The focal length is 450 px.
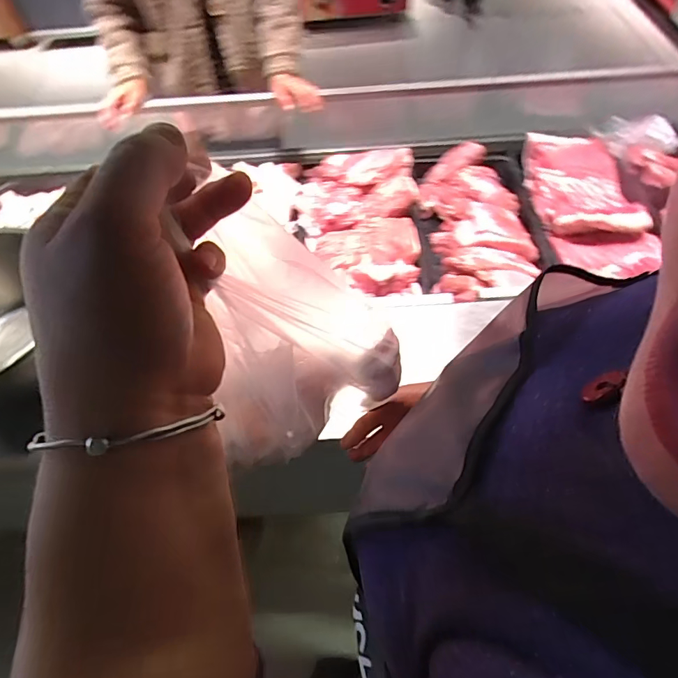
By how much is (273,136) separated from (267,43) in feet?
0.854

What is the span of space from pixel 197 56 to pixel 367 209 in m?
0.584

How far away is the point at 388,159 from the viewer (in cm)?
128.7

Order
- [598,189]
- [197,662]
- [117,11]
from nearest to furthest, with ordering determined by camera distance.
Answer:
[197,662]
[117,11]
[598,189]

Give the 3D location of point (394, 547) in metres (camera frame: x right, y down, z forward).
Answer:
(0.029, 0.108, 0.231)

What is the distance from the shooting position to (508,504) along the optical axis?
194 mm

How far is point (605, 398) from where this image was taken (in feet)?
0.729

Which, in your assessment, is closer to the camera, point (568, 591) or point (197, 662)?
point (568, 591)

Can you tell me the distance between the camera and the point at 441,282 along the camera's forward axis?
1061 mm

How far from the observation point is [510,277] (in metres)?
1.000

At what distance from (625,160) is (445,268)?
67.2cm

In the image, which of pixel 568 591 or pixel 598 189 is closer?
pixel 568 591

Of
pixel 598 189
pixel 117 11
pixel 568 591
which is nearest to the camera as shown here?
pixel 568 591

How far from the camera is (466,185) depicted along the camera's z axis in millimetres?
1260

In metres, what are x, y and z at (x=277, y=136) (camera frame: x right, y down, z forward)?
(-0.184, -0.611, 1.360)

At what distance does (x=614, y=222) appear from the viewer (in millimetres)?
1083

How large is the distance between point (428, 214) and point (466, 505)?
113.7 centimetres

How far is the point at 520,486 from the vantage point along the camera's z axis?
7.90 inches

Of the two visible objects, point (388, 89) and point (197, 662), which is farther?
point (388, 89)

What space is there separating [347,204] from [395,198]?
138mm

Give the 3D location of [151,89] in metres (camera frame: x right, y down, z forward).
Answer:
(-0.506, -0.673, 1.219)

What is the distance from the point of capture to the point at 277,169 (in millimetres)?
1290

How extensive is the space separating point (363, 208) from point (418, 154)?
0.983 ft
